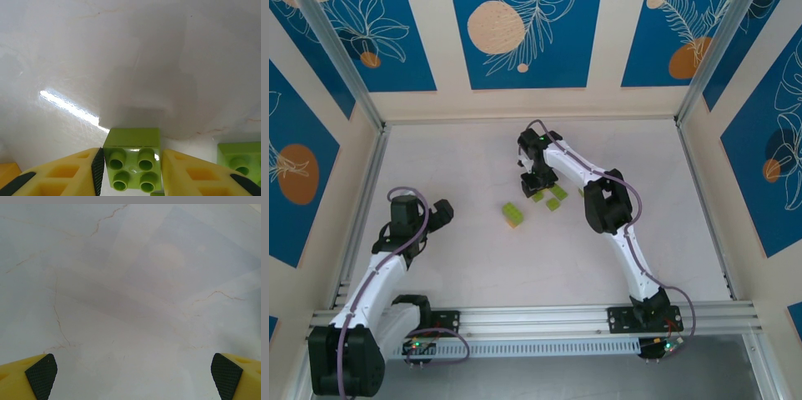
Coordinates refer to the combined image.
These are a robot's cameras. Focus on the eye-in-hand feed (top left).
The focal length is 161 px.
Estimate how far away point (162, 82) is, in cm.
8.9
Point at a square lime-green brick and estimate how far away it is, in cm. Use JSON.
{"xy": [131, 140], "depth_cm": 9.2}
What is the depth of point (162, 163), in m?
0.089
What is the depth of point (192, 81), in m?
0.086
